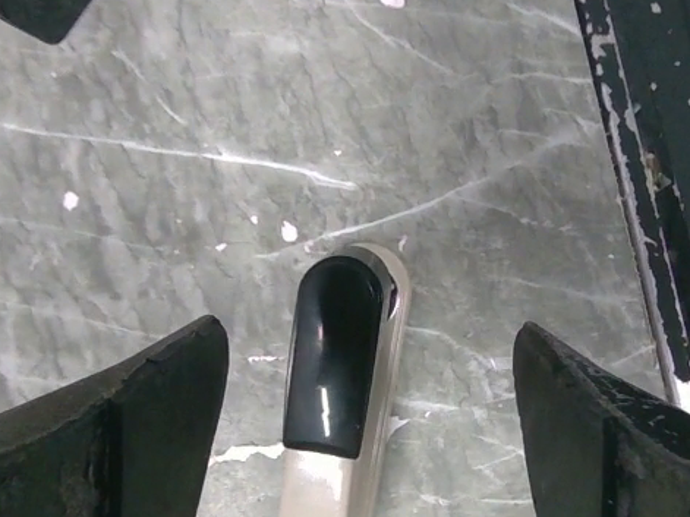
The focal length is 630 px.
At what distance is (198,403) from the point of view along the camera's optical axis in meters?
0.131

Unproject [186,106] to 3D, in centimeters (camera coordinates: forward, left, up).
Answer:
(27.1, 6.6, 6.4)

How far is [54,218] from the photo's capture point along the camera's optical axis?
27.5cm

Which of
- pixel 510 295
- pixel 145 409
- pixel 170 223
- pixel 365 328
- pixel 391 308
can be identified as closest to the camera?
pixel 145 409

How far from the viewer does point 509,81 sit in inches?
9.95

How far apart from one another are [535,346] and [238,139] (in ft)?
0.576

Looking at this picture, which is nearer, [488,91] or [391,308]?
[391,308]

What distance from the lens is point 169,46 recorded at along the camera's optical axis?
27.4 cm

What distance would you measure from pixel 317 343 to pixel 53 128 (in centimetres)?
16.3

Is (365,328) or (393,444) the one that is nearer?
(365,328)

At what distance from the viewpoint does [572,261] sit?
0.244 metres

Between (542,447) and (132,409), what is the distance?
7.4cm

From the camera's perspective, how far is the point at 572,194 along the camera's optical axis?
9.69 inches

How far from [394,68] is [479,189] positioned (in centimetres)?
6.1

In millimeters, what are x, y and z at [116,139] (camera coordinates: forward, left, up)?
(274, 95, 50)

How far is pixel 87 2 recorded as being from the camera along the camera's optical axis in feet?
0.368

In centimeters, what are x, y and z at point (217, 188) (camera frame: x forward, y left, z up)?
(26.7, 5.2, 2.9)

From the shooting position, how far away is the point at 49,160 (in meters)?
0.278

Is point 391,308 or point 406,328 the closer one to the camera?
point 391,308

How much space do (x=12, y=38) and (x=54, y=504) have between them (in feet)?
0.867

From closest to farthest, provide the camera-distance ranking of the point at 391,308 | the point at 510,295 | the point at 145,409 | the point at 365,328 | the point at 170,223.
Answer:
the point at 145,409 < the point at 365,328 < the point at 391,308 < the point at 510,295 < the point at 170,223

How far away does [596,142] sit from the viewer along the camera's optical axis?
0.808 ft

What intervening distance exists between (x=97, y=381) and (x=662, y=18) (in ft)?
0.813
